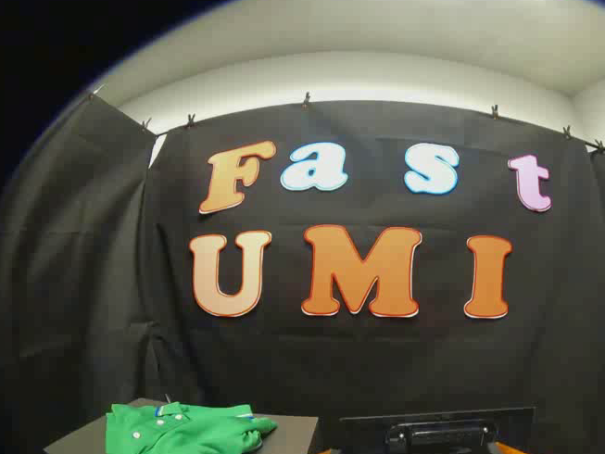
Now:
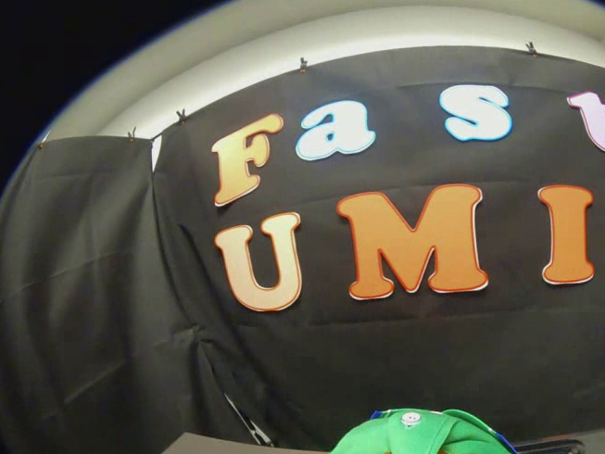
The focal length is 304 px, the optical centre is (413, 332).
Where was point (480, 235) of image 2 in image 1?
[416, 272]
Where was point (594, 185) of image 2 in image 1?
[515, 237]
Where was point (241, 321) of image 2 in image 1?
[194, 325]
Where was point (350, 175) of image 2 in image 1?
[320, 208]
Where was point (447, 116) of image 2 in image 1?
[408, 169]
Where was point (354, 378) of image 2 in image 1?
[290, 388]
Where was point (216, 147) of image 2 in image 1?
[212, 159]
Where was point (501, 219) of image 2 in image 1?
[436, 258]
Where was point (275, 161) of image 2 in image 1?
[260, 184]
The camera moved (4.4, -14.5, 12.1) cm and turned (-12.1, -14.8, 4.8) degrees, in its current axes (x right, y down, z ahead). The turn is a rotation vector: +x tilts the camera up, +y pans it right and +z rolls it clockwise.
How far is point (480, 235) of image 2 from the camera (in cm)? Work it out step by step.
Same point in image 1: (416, 272)
Lens distortion: too large to triangulate
Depth by eye ≈ 75.5 cm
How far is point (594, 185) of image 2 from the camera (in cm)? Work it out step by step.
Same point in image 1: (515, 237)
Lens distortion: too large to triangulate
Depth by eye ≈ 66.7 cm
